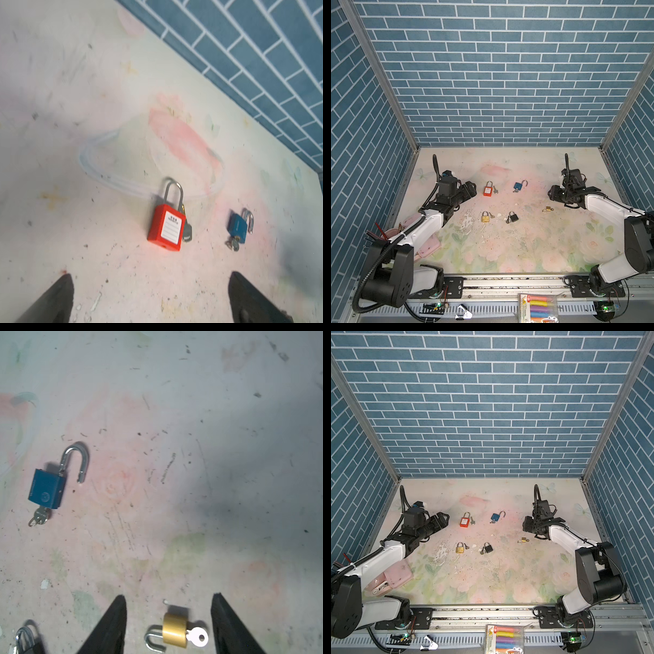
### What distance separates the red padlock at column 166, row 226 from the camera? Give it in meters. Round it. Digits only.
0.22

### Gripper aimed at the red padlock at column 166, row 226, within 0.05 meters?
no

